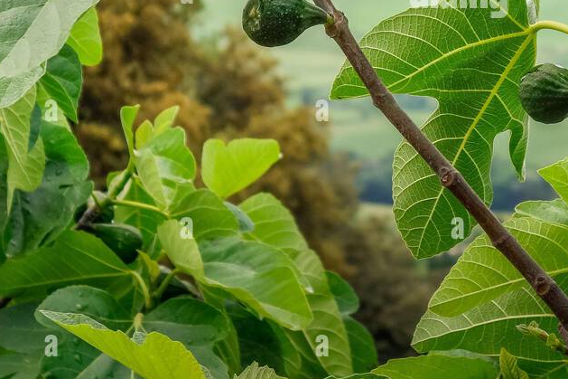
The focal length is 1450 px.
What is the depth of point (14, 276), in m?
1.25
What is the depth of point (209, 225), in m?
1.25
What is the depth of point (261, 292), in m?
1.15
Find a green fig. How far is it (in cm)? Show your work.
Location: (279, 15)
Edges: (243, 19), (324, 12)
Apparent size = sqrt((324 - 243)^2 + (19 - 12)^2) = 81 px
Physical size ≈ 4.7 cm
Distance = focal length * physical size / apparent size = 1450 * 4.7 / 81 = 84.1 cm
